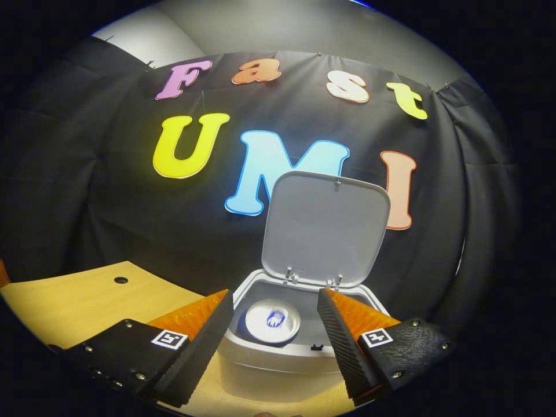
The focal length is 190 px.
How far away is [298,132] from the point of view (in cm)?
54.7

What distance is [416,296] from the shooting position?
0.478 m

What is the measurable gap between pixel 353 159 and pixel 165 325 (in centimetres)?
60.6

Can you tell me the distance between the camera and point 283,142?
1.793ft

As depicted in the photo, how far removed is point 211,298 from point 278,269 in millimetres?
198

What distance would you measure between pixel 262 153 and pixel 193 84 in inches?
22.04

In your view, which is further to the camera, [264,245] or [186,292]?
[186,292]

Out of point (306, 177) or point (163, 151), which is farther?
point (163, 151)

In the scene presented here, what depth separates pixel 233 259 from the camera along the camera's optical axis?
52.8cm

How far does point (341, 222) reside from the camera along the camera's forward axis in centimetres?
28.7

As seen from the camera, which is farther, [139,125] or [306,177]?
[139,125]

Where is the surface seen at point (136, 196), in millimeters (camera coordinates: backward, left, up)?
(-555, 544, 56)

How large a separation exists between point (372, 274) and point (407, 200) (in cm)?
30.4

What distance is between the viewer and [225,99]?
0.571 m

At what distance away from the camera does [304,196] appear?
286mm

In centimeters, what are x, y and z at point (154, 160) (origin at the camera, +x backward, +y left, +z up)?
(-55.4, 46.0, 20.8)

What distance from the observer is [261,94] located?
56.7cm
